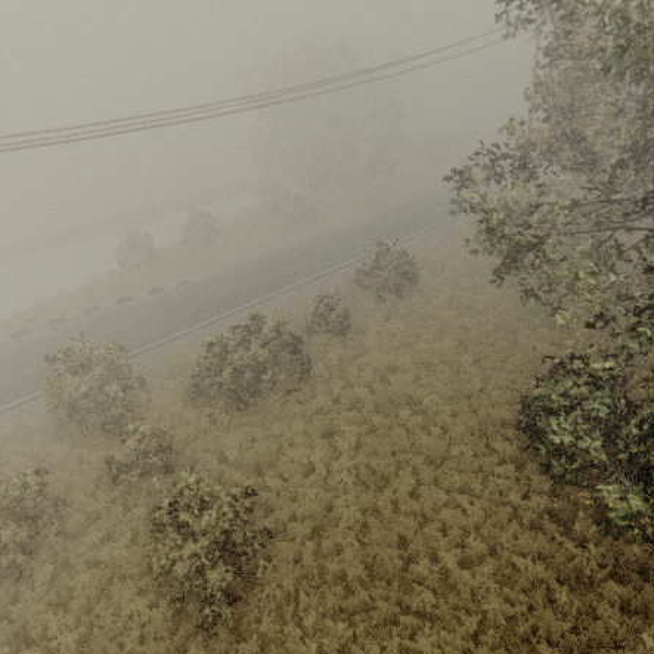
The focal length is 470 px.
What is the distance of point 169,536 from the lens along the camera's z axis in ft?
36.4

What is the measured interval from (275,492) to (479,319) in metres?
11.7

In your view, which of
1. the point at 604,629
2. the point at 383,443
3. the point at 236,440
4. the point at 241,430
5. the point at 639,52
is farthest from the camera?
the point at 241,430

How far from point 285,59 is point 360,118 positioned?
966 cm

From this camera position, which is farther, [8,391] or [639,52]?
[8,391]

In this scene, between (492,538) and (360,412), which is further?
(360,412)

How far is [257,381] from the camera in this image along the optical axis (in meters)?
19.0

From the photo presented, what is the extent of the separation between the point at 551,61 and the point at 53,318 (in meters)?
30.0

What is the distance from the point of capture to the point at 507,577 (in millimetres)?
11541

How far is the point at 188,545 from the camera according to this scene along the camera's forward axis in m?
10.8

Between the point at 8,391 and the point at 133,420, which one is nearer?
the point at 133,420

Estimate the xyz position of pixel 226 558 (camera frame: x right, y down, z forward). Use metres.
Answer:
(-2.57, 5.71, 12.49)

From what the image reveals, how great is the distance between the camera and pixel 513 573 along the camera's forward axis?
38.1ft

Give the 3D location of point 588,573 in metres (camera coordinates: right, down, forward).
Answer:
(5.34, 4.98, 10.87)

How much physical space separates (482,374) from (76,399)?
630 inches

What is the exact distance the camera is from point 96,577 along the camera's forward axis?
40.5 feet

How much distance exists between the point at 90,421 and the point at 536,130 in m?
17.9

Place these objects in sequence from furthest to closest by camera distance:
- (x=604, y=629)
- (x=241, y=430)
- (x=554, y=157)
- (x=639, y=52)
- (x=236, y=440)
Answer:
(x=241, y=430), (x=236, y=440), (x=554, y=157), (x=604, y=629), (x=639, y=52)

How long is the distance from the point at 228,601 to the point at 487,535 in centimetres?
643
